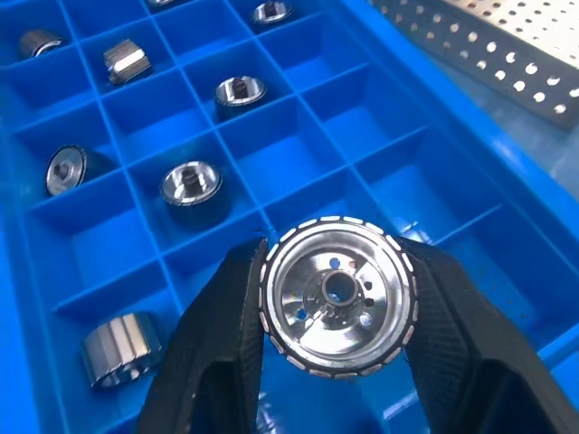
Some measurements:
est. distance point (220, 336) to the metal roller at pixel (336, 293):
3cm
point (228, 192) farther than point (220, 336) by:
13cm
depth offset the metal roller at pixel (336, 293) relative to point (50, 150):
-12cm
